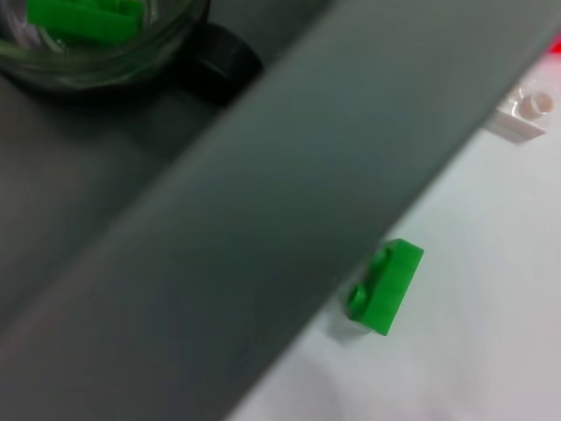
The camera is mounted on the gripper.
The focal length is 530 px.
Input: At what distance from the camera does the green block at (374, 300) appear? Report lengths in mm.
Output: Roughly 176 mm
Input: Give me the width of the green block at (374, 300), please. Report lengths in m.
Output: Roughly 0.015 m
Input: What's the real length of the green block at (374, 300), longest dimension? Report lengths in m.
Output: Roughly 0.031 m
